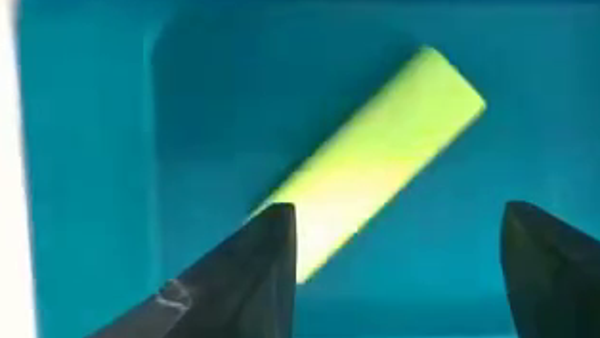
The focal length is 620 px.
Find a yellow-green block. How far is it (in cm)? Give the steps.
Location: (377, 157)
Opposite edges: (337, 132), (396, 194)
Size in the image = √((396 − 337)² + (194 − 132)²) = 86 px
Actual size ≈ 2.6 cm
Distance = focal length × actual size / size in the image = 620 × 2.6 / 86 = 18.7 cm
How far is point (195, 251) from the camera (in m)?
0.197
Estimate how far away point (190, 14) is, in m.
0.188
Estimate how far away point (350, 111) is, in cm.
19.5
